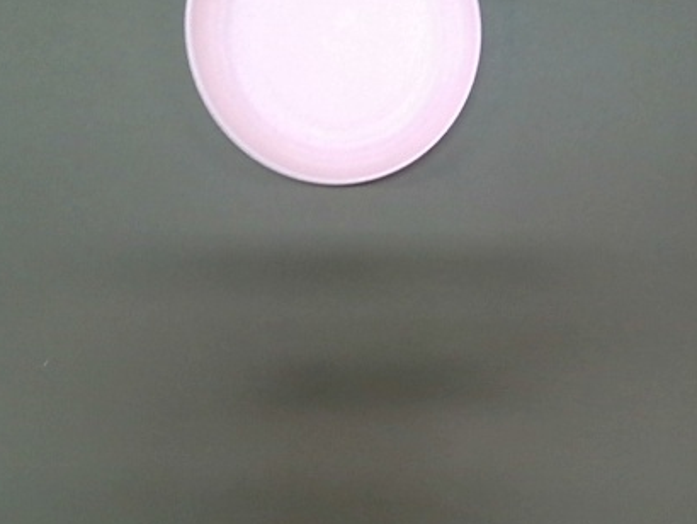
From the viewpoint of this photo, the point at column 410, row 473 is 525 mm away.
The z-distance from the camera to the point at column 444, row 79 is 462 mm.
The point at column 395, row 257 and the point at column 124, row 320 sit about 212 mm from each other.
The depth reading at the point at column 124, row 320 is 516 mm.
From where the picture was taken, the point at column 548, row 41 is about 466 mm away.
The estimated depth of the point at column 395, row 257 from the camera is 497 mm.
